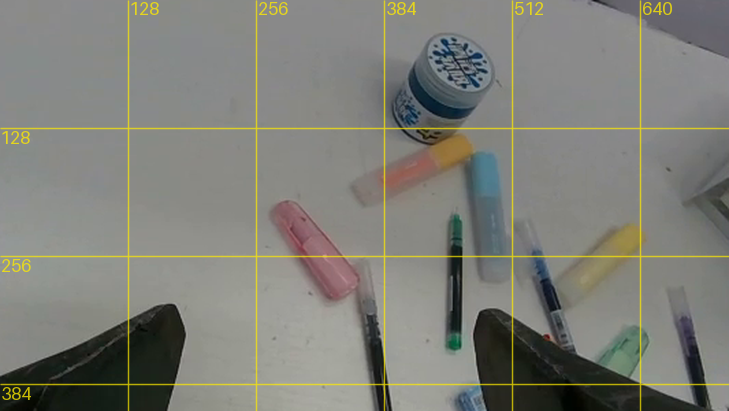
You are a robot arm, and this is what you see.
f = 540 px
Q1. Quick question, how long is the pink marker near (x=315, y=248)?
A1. roughly 3.4 inches

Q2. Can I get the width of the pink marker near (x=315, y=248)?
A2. roughly 1.1 inches

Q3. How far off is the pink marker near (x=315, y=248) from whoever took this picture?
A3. roughly 15.5 inches

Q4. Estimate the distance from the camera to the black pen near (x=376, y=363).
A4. roughly 14.9 inches

